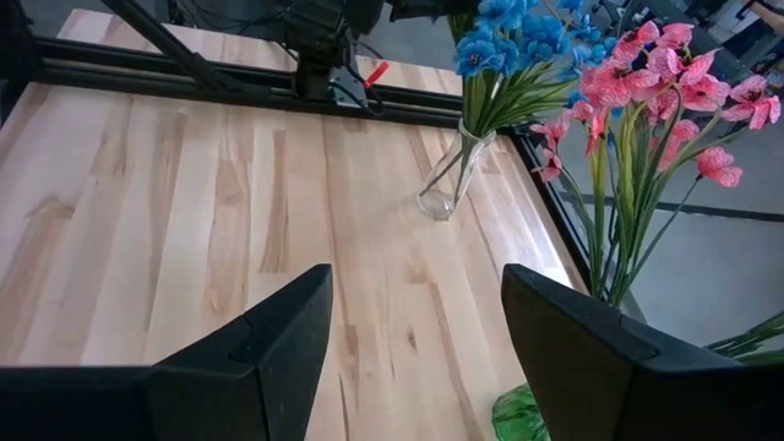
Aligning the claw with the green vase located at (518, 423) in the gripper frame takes 0.11 m to the right and 0.27 m down.
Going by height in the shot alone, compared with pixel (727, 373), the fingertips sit higher.
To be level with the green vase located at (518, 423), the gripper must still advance 0.19 m.
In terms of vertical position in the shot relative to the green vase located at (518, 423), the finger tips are further up.
